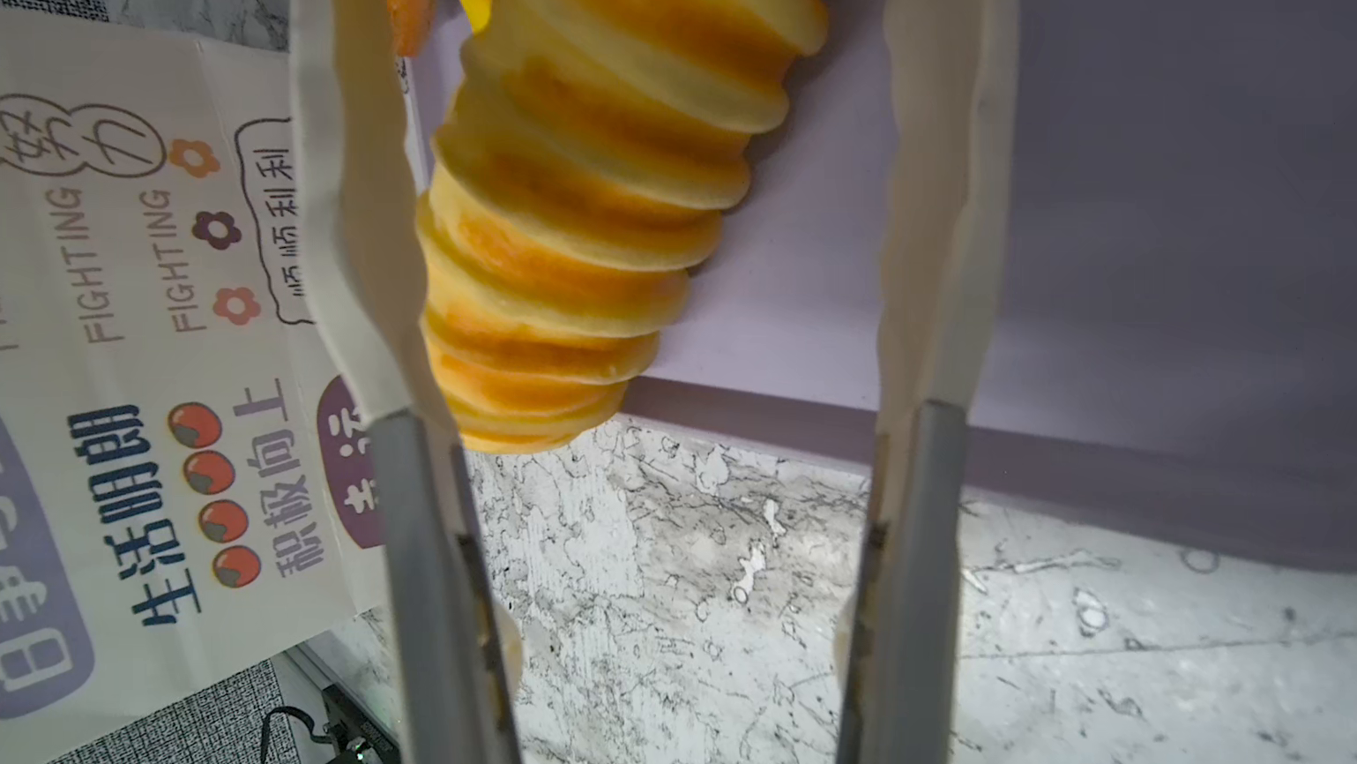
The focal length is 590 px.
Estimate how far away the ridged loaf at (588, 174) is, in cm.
11.7
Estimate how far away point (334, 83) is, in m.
0.080
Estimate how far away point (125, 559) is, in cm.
19.2
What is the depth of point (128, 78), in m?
0.193
